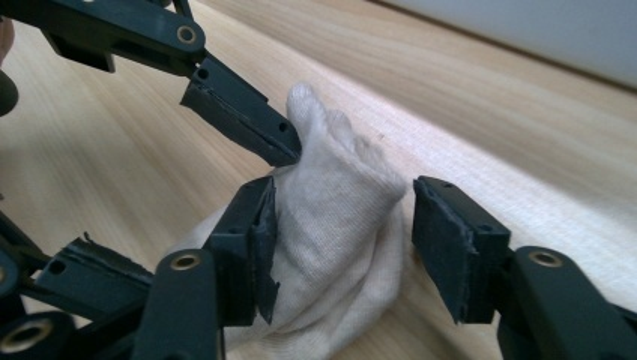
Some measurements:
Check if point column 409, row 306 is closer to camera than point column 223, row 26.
Yep
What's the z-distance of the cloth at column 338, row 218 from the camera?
The depth is 8.6 cm.
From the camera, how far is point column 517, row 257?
Depth: 6.2 cm.
